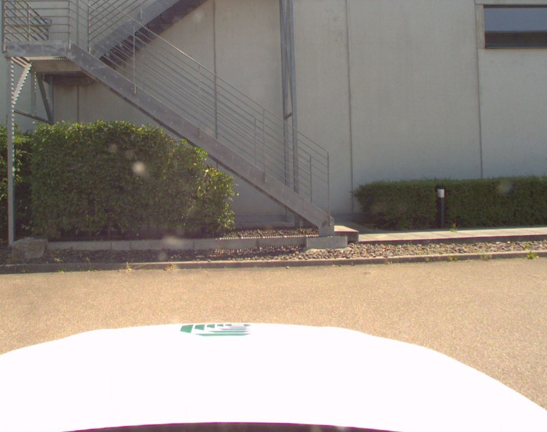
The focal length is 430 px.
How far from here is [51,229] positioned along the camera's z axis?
643 centimetres

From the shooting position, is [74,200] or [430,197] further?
[430,197]

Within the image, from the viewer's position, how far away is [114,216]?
662cm

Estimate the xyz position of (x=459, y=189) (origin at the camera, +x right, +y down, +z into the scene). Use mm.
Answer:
(3366, -534, 8712)

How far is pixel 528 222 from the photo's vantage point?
9.10 metres

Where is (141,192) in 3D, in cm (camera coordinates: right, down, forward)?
(-211, -36, 658)

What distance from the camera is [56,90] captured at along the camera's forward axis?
8.20m

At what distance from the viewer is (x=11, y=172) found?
6249 millimetres

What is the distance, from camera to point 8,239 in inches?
272

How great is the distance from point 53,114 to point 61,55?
239 cm

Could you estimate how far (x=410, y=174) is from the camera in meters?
9.87

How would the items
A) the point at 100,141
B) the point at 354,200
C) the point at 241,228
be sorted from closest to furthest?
the point at 100,141 < the point at 241,228 < the point at 354,200

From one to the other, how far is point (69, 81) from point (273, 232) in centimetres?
521

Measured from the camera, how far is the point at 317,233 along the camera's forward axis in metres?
7.25

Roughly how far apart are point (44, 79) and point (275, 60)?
15.6ft

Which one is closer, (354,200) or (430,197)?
(430,197)

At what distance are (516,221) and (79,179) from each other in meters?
7.96

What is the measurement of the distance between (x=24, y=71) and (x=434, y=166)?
29.4 feet

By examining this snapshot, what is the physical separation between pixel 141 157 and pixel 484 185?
252 inches

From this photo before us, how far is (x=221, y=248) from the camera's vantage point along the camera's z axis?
6917 mm

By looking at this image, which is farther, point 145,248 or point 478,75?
point 478,75

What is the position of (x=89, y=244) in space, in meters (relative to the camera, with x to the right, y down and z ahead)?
(-2.93, 0.46, 6.57)

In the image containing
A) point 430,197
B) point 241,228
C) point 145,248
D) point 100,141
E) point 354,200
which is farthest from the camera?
point 354,200
